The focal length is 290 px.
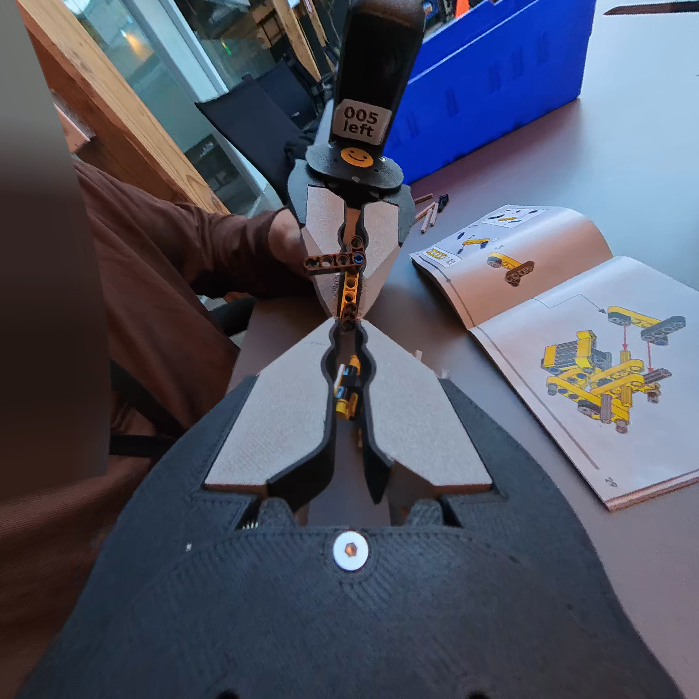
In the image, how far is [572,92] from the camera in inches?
12.96

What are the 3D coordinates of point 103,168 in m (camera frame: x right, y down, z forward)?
(-0.674, -0.495, 0.803)

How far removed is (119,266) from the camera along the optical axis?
27.6 centimetres

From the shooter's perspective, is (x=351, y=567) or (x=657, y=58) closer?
(x=351, y=567)

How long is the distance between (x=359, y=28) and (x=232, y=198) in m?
4.880

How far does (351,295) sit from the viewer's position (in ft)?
0.508

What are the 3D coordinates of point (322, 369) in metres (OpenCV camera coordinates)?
(-0.009, 0.007, 0.099)

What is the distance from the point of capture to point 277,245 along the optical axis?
30.5 cm

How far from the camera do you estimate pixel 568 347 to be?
0.542ft

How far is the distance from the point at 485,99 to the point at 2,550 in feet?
1.817

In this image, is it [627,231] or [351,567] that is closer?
[351,567]

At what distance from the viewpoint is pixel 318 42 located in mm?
4144

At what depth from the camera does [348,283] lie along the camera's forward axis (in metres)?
0.157

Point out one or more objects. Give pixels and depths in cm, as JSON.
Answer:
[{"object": "yellow beam", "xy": [350, 287], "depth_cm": 15.8}, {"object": "blue bin", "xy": [492, 75], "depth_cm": 31.4}, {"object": "open instruction booklet", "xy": [567, 340], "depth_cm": 16.8}, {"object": "L-shaped beam", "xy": [335, 261], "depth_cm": 14.7}]

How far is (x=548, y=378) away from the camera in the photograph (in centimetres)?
16.0

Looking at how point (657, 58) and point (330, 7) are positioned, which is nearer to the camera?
point (657, 58)

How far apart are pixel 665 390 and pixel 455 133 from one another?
0.359 meters

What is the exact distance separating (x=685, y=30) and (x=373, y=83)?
1.353ft
